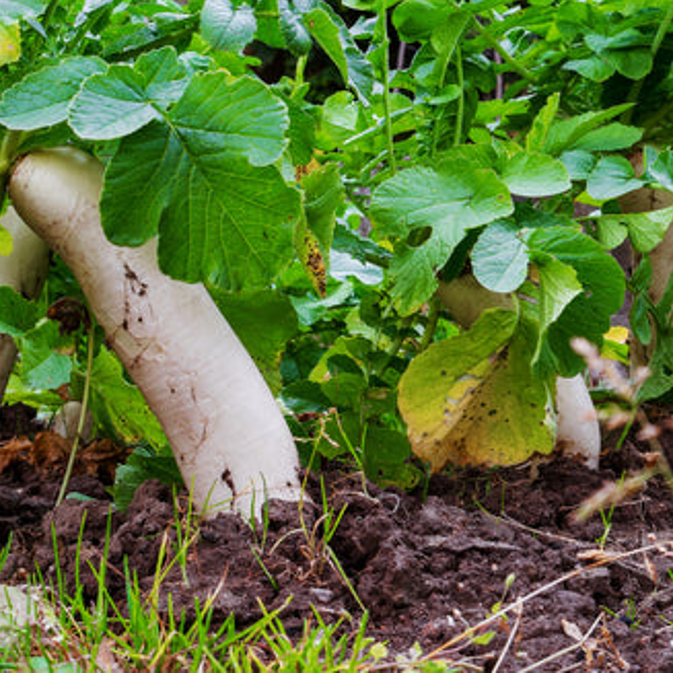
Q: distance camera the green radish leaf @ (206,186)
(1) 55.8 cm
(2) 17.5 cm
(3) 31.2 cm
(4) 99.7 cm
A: 4
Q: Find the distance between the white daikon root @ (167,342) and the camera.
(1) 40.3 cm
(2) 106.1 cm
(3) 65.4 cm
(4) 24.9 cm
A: 2
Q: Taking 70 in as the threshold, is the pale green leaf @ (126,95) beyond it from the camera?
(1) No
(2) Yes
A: 1
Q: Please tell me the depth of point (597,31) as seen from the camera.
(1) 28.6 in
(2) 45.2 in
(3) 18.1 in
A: 2
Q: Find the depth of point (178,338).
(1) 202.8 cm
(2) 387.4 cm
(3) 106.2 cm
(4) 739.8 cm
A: 3
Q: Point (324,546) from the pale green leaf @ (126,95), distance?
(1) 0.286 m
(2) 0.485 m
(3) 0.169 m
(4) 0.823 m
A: 1
